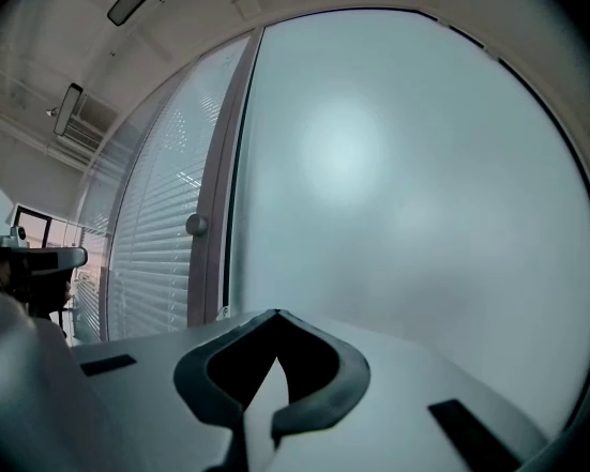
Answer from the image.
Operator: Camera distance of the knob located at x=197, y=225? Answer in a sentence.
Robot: Relative to the camera, the knob located at x=197, y=225 sits at a depth of 20.1 centimeters.
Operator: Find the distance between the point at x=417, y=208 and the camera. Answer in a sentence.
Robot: Seen from the camera, the point at x=417, y=208 lies at a depth of 17.3 centimeters.
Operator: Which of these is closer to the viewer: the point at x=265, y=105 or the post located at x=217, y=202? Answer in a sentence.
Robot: When the point at x=265, y=105 and the post located at x=217, y=202 are compared by distance to the camera, the closer is the post located at x=217, y=202.
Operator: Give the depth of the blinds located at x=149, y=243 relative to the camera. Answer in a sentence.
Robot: The blinds located at x=149, y=243 has a depth from the camera of 25.9 centimeters.
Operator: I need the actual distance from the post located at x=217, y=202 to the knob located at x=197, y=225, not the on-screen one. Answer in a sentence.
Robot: In the real scene, the post located at x=217, y=202 and the knob located at x=197, y=225 are separated by 4.3 centimeters, point to point.
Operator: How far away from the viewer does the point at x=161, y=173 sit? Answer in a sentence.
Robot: From where the picture was taken, the point at x=161, y=173 is about 29.9 centimeters away.
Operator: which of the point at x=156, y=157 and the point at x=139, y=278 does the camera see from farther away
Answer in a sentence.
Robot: Of the point at x=156, y=157 and the point at x=139, y=278, the one sitting further away is the point at x=156, y=157.
